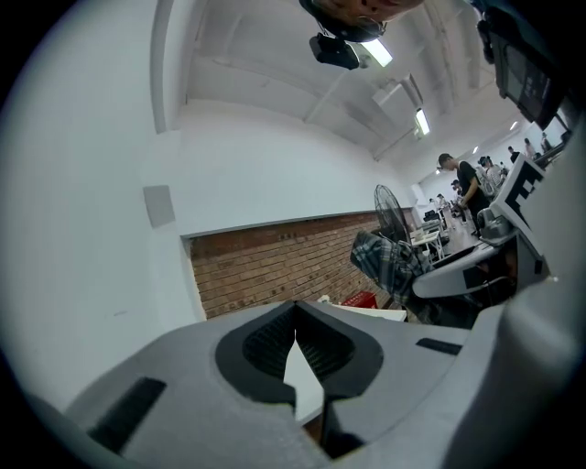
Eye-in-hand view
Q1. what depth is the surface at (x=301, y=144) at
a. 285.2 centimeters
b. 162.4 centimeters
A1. b.

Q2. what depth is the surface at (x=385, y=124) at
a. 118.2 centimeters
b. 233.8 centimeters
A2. b.

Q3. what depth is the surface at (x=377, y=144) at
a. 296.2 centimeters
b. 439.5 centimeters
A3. a.

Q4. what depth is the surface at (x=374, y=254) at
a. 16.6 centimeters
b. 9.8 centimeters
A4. a.

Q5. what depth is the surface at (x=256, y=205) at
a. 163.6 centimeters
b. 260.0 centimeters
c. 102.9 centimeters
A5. c.

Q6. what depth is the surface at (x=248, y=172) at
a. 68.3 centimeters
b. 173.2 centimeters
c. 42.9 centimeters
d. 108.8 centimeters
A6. d.

